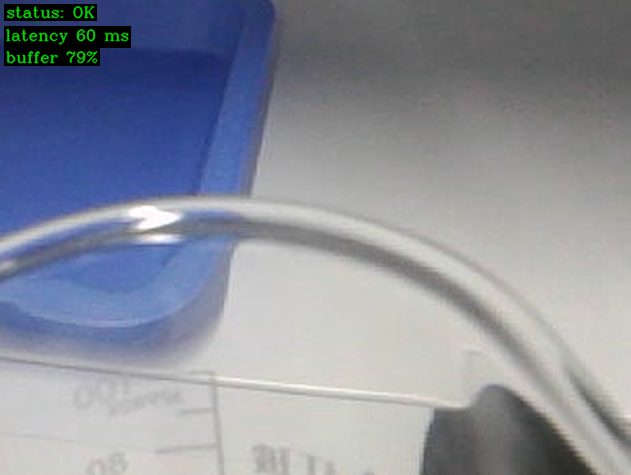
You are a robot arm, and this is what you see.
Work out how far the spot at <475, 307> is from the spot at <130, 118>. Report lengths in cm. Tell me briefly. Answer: Straight line: 20.4 centimeters.
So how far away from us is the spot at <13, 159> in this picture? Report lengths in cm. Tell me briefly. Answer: 41.6 centimeters or so.
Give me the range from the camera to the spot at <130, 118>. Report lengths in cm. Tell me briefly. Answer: About 44.7 centimeters from the camera.
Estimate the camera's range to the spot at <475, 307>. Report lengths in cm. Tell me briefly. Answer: The depth is 30.9 centimeters.
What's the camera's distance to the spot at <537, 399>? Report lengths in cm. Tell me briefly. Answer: Depth: 10.7 centimeters.
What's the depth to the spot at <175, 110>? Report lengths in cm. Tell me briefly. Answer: 45.5 centimeters.
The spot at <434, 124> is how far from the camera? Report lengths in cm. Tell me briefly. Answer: 45.8 centimeters, roughly.
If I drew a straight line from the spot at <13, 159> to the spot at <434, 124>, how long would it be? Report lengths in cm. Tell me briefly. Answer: ~18.5 centimeters
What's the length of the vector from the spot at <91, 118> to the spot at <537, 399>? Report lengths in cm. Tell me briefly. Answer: It comes to 36.8 centimeters.
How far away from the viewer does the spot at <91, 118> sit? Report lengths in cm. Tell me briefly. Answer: 44.6 centimeters, roughly.
